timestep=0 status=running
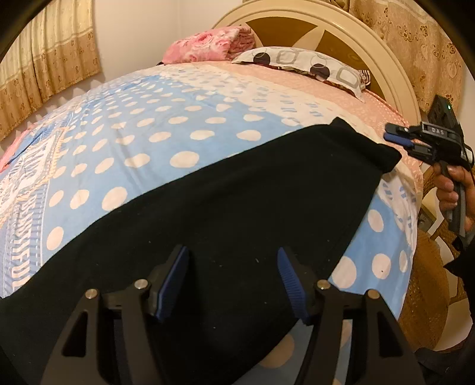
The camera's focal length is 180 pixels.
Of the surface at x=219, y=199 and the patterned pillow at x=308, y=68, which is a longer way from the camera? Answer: The patterned pillow at x=308, y=68.
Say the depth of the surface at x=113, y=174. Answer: 17.7 cm.
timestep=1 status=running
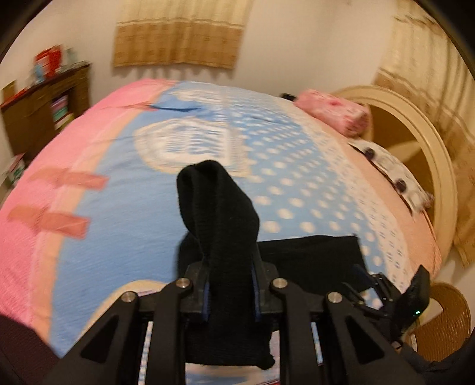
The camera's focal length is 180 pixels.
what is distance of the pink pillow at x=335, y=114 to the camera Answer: 102.3 cm.
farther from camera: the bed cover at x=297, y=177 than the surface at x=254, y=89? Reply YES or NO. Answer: NO.
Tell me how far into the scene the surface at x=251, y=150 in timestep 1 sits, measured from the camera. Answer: 54.9 cm.
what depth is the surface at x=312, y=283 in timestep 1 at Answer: 26.8 cm.
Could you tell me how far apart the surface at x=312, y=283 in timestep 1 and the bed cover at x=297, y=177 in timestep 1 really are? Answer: 31.3 cm.
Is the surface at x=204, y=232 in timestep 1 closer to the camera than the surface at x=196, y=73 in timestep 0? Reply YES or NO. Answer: YES.
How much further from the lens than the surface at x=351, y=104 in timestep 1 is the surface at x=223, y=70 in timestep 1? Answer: 76.0 cm.
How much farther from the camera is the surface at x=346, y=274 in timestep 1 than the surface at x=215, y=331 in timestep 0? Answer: 20.3 cm.
